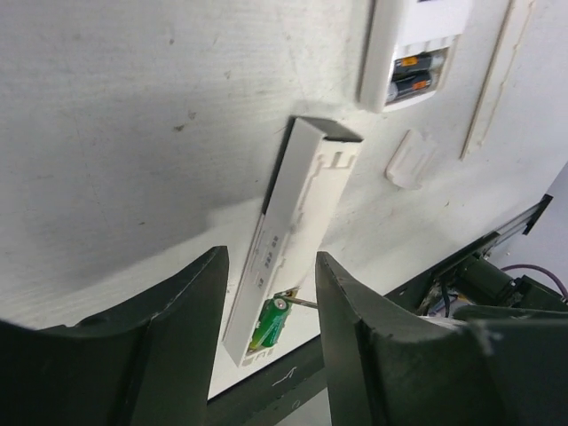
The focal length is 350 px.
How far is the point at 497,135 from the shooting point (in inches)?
12.66

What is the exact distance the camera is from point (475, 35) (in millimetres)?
208

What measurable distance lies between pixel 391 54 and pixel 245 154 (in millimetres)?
76

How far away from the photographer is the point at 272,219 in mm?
168

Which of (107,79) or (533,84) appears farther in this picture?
(533,84)

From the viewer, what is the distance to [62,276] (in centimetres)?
12.8

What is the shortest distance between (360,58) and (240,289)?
0.437ft

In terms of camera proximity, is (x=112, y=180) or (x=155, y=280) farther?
(x=155, y=280)

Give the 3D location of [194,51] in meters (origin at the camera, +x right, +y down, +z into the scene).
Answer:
(-0.028, -0.054, 0.112)

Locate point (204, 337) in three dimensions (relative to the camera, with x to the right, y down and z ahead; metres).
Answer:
(-0.025, 0.039, 0.112)

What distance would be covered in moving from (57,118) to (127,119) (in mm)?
19

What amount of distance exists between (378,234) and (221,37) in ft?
0.67

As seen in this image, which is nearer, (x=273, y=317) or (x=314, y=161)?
(x=314, y=161)

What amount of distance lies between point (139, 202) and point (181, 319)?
0.06 m

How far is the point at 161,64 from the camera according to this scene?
0.11 metres

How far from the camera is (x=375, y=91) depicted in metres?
0.16

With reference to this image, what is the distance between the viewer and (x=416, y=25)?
144 millimetres

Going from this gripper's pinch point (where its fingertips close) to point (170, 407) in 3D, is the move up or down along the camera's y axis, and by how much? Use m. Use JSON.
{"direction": "down", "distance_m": 0.028}

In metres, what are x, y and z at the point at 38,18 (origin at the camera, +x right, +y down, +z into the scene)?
(-0.060, -0.049, 0.085)

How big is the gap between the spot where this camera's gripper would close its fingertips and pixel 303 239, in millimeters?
29

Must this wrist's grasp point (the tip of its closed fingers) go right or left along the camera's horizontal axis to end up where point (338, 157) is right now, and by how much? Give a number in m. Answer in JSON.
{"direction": "right", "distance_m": 0.030}

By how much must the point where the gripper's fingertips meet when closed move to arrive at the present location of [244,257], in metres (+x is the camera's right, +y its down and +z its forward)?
(-0.015, 0.005, 0.039)

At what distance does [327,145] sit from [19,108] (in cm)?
10.4

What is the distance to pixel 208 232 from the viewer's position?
16.2 cm

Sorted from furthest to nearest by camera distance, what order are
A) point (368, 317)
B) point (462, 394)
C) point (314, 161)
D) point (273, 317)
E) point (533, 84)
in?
point (533, 84) → point (273, 317) → point (314, 161) → point (368, 317) → point (462, 394)

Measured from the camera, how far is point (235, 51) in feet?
0.40

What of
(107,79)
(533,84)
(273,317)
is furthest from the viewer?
(533,84)
